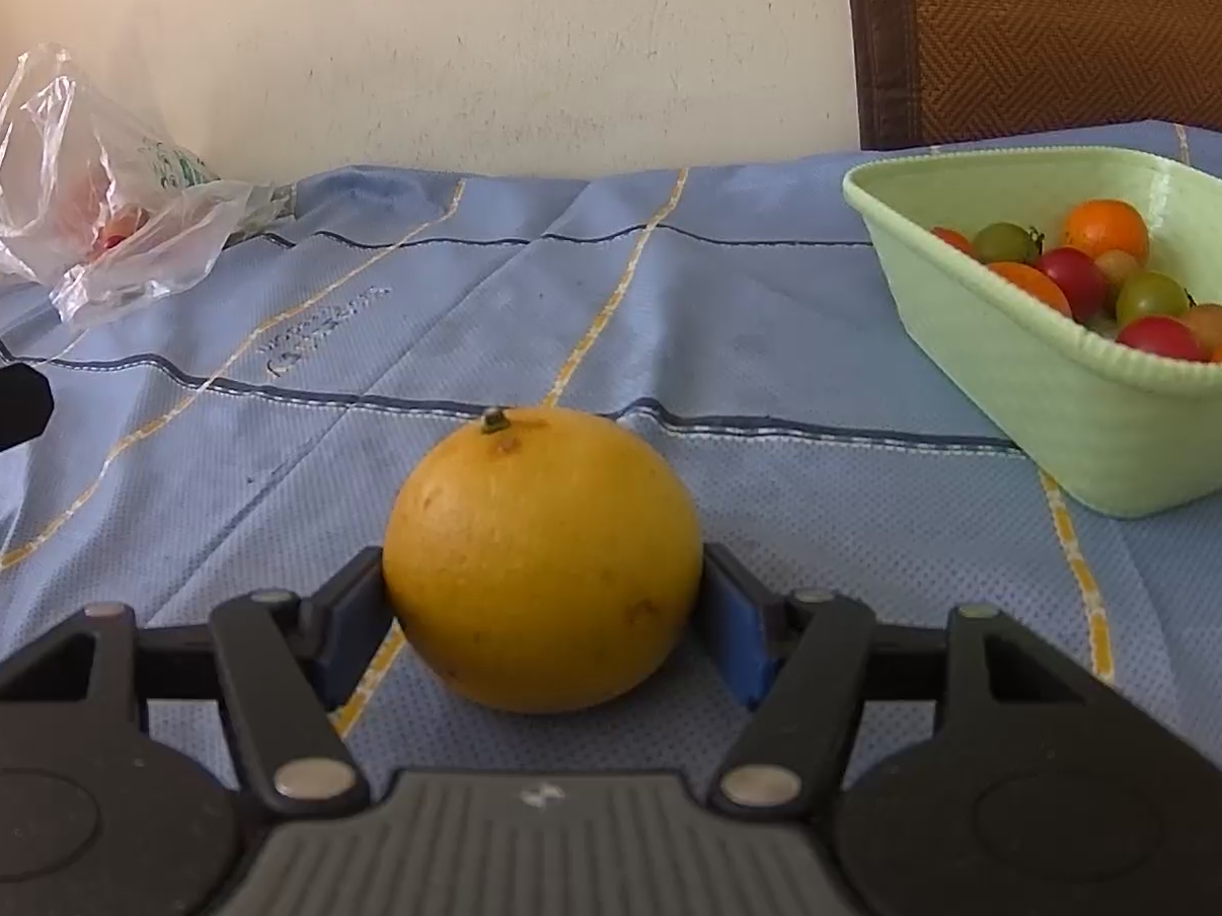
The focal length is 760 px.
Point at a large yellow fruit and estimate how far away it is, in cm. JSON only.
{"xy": [540, 540], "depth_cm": 11.2}
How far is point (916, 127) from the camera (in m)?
0.379
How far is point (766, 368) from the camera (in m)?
0.246
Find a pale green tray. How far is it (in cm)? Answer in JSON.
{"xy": [1131, 431], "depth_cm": 13.1}
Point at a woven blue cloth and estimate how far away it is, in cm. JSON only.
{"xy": [236, 435], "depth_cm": 26.9}
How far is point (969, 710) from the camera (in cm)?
6.4
